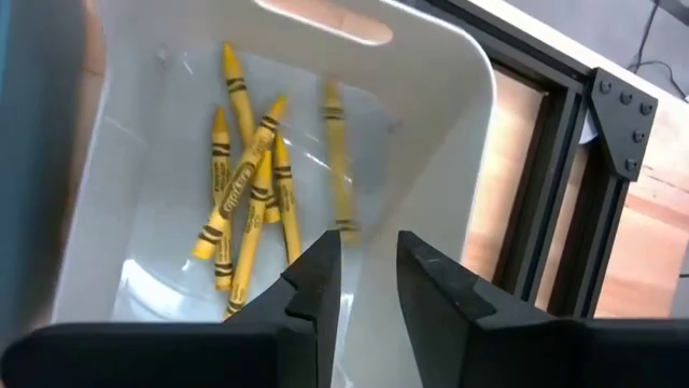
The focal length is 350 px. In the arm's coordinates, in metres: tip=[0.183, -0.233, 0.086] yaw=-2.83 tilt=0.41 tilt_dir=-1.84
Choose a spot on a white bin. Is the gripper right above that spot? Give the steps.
White bin: pixel (452, 119)
Going straight down, the gripper lands at: (326, 222)
Offset right in the image ~ 0.043 m
Offset up in the image ~ 0.048 m
Image right, in the arm's axes = (cos(yaw), sin(yaw)) = (cos(-2.83), sin(-2.83)) = (-0.952, -0.307)
Image up, in the arm's axes = (-sin(yaw), cos(yaw)) = (0.307, -0.952)
Move = offset right * image right + offset up * image up = 0.043 * (-0.952, -0.307) + 0.048 * (0.307, -0.952) = (-0.026, -0.059) m
New position = tip + move = (0.183, -0.233) + (-0.026, -0.059) = (0.157, -0.292) m
Length of the move = sqrt((-0.026)**2 + (-0.059)**2) = 0.064 m
Lined up (within 0.02 m)? 0.064 >= 0.02, so no
